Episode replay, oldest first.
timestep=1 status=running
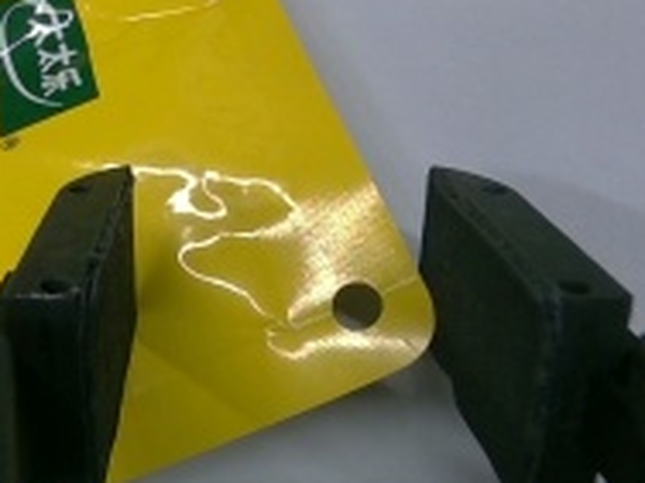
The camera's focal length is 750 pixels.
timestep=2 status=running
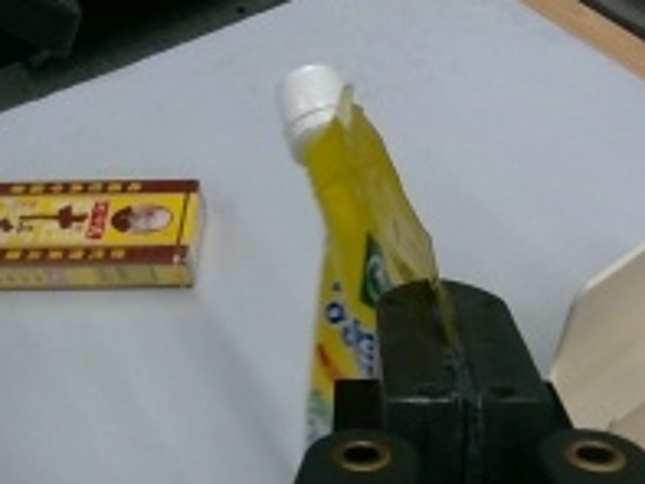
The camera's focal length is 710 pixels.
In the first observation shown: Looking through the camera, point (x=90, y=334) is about 2.7 inches away.
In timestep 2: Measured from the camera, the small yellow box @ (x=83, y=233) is 15.1 inches away.
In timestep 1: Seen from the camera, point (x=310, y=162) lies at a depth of 4.6 inches.
